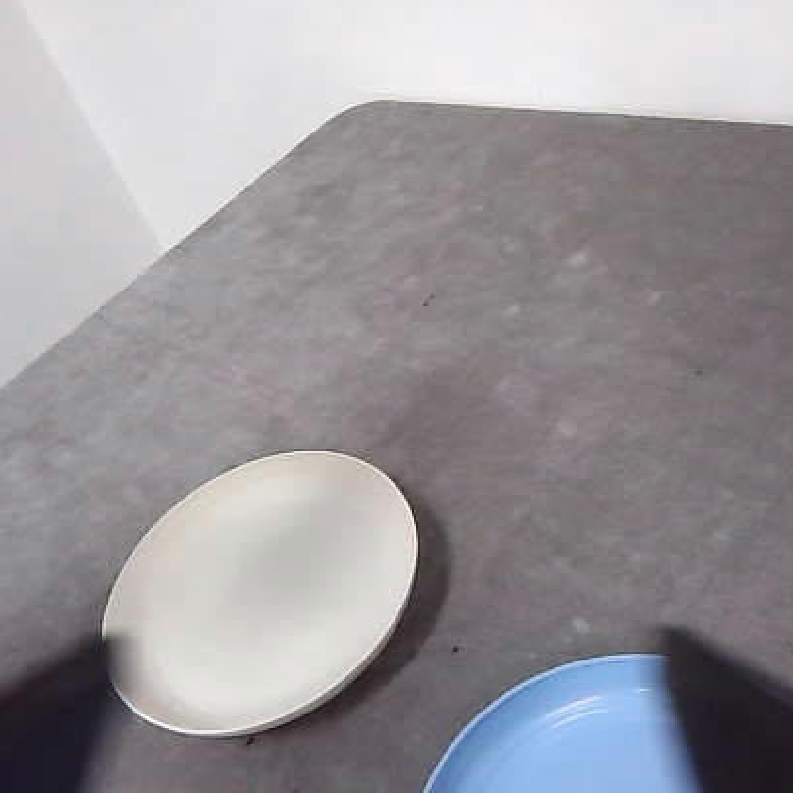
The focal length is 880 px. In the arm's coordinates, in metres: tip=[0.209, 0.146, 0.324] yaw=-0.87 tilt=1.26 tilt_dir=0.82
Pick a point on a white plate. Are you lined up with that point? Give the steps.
White plate: pixel (265, 591)
Where the gripper would land if lowered straight down: below the image
Gap right in the image ≈ -0.181 m
Gap up in the image ≈ 0.283 m
Image right, in the arm's axes = (cos(yaw), sin(yaw)) = (cos(-0.87), sin(-0.87)) = (0.645, -0.764)
Image up, in the arm's axes = (-sin(yaw), cos(yaw)) = (0.764, 0.645)
Move = gap right * image right + gap up * image up = -0.181 * (0.645, -0.764) + 0.283 * (0.764, 0.645) = (0.099, 0.321) m
Goal = tip + move = (0.209, 0.146) + (0.099, 0.321) = (0.308, 0.467) m
Length of the move = sqrt(0.099^2 + 0.321^2) = 0.336 m
Lined up (within 0.02 m)? 0.336 >= 0.02, so no
